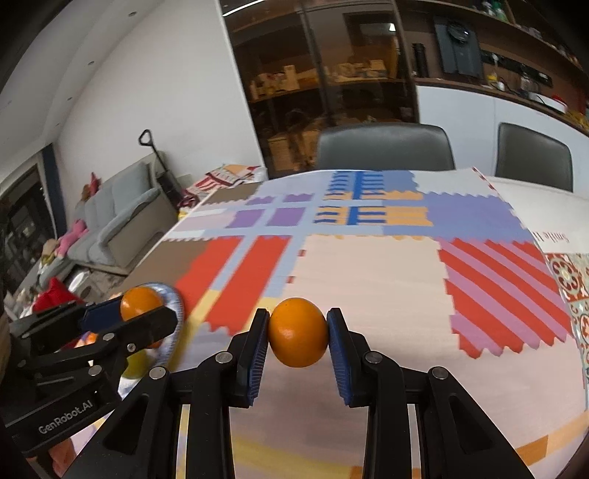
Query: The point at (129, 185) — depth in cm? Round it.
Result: 172 cm
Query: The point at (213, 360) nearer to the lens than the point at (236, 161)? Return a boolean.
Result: True
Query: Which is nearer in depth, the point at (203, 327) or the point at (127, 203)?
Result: The point at (203, 327)
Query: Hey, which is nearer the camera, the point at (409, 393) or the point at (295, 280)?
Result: The point at (409, 393)
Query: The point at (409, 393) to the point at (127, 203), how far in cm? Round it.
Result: 255 cm
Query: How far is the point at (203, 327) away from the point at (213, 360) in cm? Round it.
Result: 19 cm
